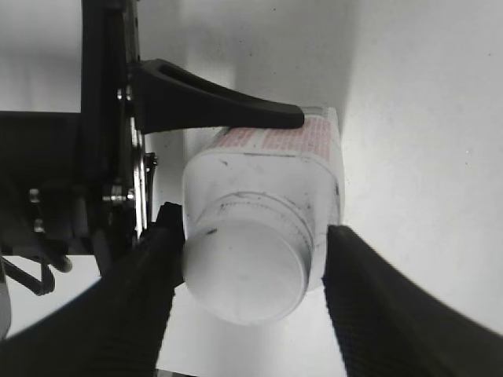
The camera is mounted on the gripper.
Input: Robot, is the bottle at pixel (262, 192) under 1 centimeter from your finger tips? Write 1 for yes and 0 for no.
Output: 0
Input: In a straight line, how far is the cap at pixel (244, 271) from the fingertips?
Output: 1.0 centimeters
